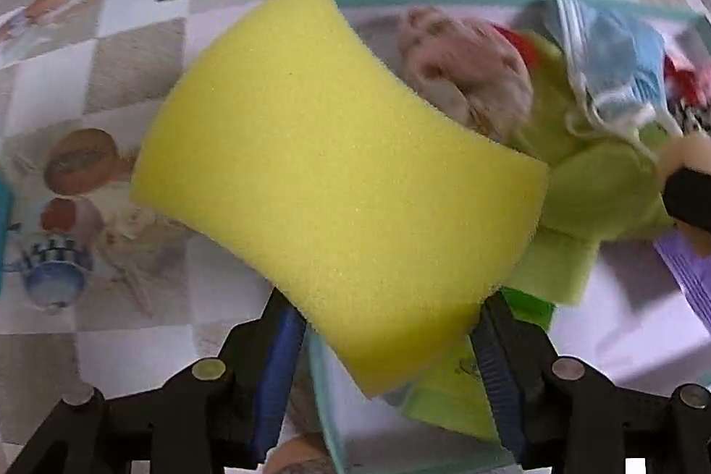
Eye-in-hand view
Would a 2.4 centimetres slot accommodate the yellow waisted foam sponge at (334, 175) widthwise? (Y/N)
N
i need the depth for the yellow waisted foam sponge at (334, 175)
10.1 centimetres
